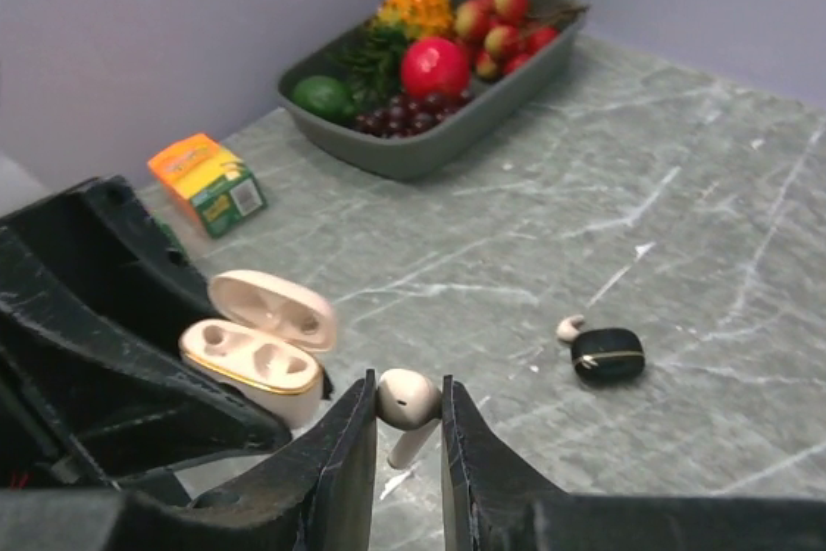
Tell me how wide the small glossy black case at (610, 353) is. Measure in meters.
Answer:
0.053 m
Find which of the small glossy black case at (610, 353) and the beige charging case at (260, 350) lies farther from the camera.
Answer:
the small glossy black case
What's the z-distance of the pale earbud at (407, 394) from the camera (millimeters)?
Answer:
146 mm
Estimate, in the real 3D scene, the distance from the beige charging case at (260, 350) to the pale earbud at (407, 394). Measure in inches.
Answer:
3.3 in
